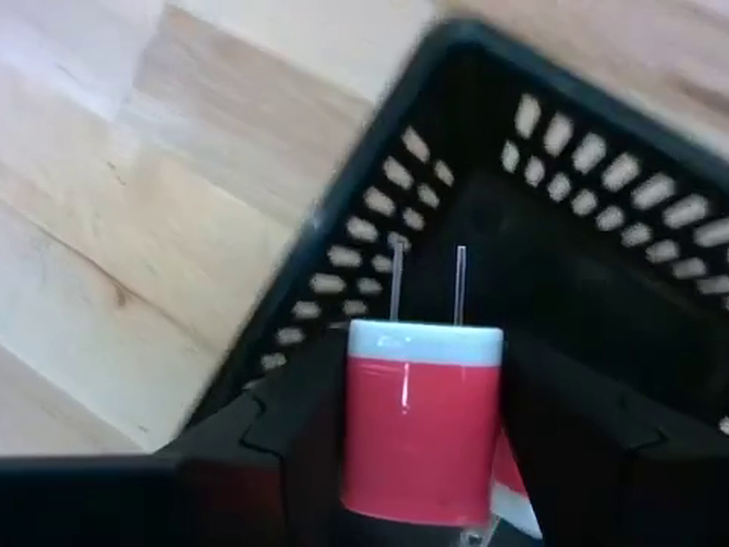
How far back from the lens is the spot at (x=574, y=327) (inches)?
I'd say 5.2 in.
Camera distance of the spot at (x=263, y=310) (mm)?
I'd say 101 mm.
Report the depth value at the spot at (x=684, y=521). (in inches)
Close to 1.9 in.
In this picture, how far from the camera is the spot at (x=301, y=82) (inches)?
I'd say 6.0 in.
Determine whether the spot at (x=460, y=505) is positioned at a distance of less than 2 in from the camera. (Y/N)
N
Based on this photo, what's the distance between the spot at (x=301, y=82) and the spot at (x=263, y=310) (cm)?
Somewhere around 8.3 cm.
